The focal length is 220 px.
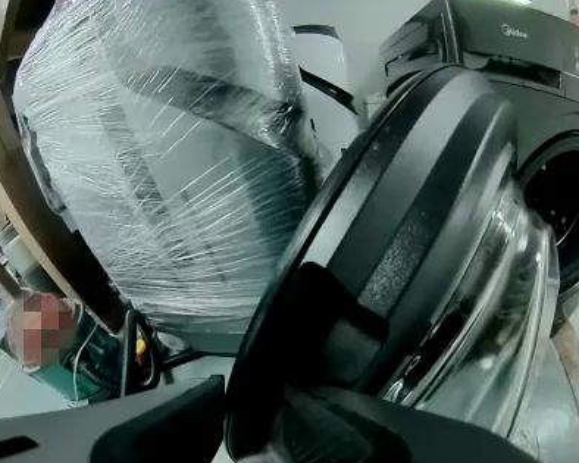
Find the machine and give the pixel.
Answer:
(544, 56)

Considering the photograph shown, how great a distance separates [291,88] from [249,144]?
153mm

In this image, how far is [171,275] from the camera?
1.582ft

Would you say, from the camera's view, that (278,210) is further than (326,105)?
No

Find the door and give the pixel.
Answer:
(410, 230)

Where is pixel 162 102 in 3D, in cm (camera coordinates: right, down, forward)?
(-20.1, -22.6, 31.8)

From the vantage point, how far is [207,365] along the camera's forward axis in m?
0.66

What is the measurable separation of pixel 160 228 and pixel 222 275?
171mm

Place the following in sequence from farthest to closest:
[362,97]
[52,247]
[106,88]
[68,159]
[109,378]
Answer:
[362,97]
[52,247]
[109,378]
[68,159]
[106,88]

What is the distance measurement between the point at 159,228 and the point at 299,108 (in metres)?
0.38

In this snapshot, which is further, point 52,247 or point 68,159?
point 52,247

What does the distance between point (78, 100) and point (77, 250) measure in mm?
719

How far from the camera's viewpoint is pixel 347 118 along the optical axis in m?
1.10

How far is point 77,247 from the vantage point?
68.9cm

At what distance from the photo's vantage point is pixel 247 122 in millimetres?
363

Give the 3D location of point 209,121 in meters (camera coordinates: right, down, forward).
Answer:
(-0.126, -0.187, 0.343)

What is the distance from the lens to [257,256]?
46.1 cm

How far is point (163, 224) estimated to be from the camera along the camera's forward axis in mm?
415

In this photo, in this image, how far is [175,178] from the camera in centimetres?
37.4
